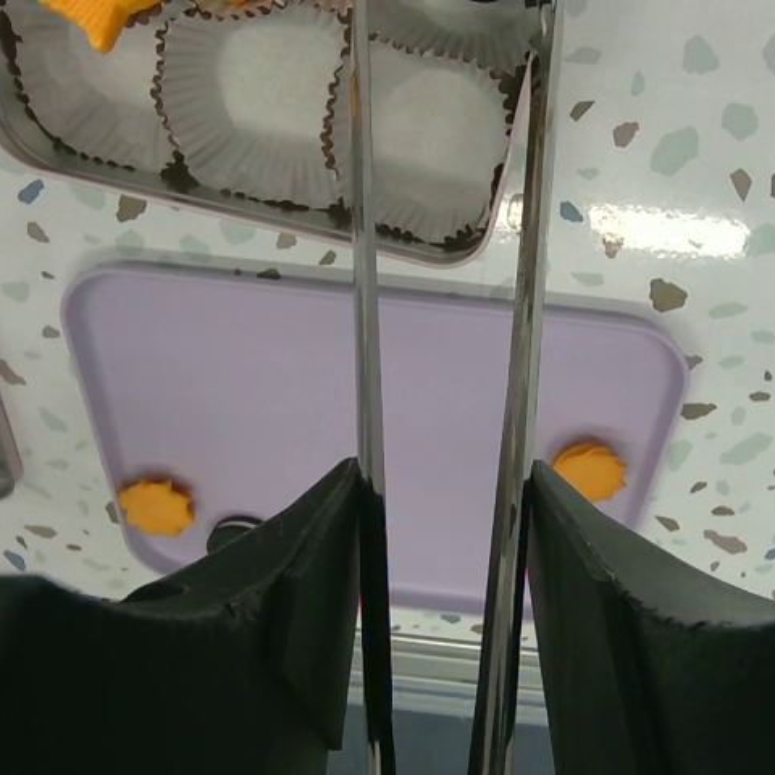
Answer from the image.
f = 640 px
**Question:** As a diptych made by cutting this image in two, which panel shows the yellow-orange cookie at column 590, row 464, right or left?
A. left
B. right
**Answer:** B. right

**Question:** If I flick the yellow-orange cookie at column 590, row 464 sideways toward whichever left-or-right border of the image is closest, does it go left or right?
A. right
B. left
**Answer:** A. right

